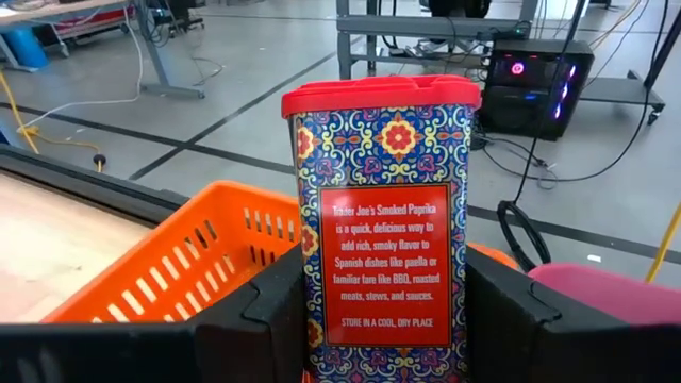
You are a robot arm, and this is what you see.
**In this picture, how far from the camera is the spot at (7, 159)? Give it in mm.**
307

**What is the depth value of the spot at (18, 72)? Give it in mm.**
3405

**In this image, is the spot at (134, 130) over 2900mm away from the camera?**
no

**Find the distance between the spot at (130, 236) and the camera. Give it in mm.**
237

